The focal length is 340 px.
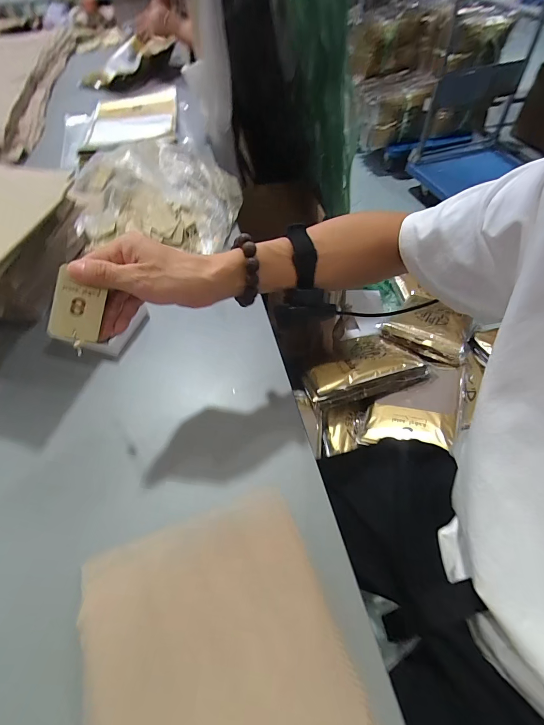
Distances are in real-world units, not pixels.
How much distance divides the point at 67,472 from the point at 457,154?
242.6 centimetres

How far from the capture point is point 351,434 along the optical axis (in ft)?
3.296

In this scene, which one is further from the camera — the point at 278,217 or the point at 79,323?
the point at 278,217

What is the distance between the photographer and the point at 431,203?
195.5 centimetres

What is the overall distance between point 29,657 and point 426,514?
0.446 metres

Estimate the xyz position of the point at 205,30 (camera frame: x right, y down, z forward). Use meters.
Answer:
(-0.159, -0.794, 0.807)

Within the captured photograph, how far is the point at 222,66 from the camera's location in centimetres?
80.0

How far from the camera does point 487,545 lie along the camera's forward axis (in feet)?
0.955

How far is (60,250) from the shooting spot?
1.810 ft

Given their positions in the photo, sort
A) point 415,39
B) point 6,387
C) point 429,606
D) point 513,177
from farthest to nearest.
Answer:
1. point 415,39
2. point 6,387
3. point 429,606
4. point 513,177

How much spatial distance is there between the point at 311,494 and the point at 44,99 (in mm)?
1477

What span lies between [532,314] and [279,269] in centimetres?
21.4

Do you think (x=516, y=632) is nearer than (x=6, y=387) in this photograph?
Yes

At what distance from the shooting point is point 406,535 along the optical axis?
415 mm

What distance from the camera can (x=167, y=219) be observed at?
64.9 centimetres

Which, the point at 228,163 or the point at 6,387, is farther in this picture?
the point at 228,163

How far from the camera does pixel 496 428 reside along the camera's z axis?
0.276m

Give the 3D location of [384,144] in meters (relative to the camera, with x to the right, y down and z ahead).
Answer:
(0.683, -1.326, 2.055)

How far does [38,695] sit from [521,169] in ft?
2.021

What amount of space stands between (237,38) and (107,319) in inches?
34.34

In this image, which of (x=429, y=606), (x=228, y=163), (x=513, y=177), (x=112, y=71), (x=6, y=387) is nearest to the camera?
(x=513, y=177)

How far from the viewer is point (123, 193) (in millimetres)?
600

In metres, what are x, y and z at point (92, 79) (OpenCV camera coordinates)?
(-0.614, -0.966, 1.151)
